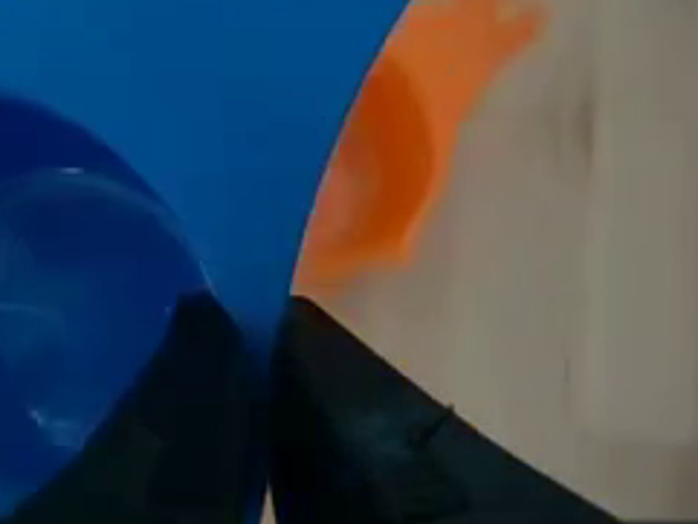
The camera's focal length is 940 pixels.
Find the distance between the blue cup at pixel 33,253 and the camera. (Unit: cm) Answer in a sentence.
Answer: The depth is 14.0 centimeters.
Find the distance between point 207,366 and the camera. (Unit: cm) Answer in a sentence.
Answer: The depth is 8.5 centimeters.
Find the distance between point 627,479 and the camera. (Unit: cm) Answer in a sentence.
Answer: The depth is 34.8 centimeters.
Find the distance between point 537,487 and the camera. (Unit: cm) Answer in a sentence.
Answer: The depth is 7.0 centimeters.
